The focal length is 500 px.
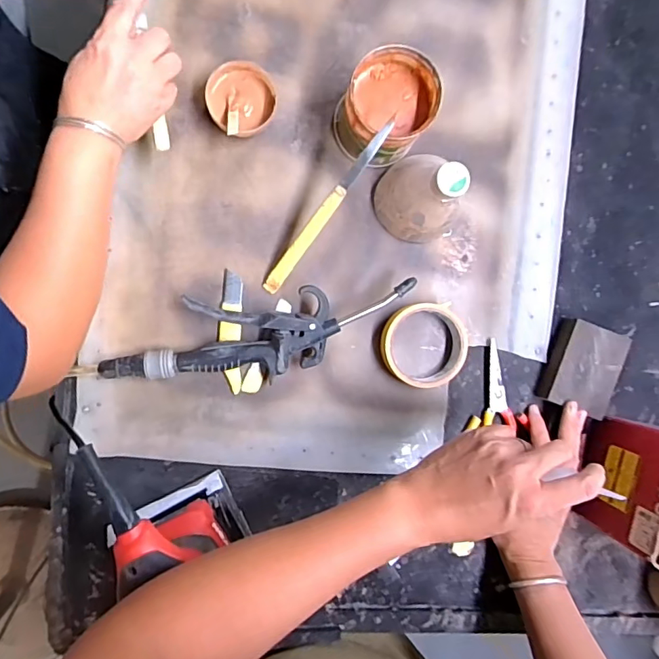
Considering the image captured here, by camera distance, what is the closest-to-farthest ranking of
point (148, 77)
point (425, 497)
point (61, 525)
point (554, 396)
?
point (425, 497) → point (148, 77) → point (61, 525) → point (554, 396)

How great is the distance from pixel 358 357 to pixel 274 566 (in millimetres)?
244

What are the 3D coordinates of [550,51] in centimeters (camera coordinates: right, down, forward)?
(24.6, -31.0, 55.7)

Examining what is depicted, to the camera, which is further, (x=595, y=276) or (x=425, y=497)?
(x=595, y=276)

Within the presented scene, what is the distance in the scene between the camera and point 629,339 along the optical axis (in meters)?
0.57

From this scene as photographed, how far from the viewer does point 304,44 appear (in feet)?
1.73

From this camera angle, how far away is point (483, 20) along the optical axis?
54.9 centimetres

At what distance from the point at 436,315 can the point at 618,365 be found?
216 mm

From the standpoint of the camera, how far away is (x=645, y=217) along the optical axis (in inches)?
22.98

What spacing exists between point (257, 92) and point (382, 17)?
16.3 centimetres

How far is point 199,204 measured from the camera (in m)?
0.52

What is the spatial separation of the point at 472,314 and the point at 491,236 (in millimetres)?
89

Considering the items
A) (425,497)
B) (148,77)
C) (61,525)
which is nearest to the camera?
(425,497)

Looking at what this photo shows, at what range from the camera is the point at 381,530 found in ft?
1.27

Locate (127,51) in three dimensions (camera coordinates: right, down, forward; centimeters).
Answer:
(-17.3, -23.7, 42.7)

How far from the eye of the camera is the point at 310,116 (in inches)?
21.01

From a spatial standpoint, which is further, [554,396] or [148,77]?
[554,396]

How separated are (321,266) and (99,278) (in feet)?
0.72

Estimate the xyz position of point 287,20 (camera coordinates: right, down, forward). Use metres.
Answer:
(-0.044, -0.323, 0.523)

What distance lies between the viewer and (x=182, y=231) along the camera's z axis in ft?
1.71

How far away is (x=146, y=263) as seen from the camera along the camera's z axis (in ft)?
1.69

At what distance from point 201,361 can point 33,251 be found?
174 mm
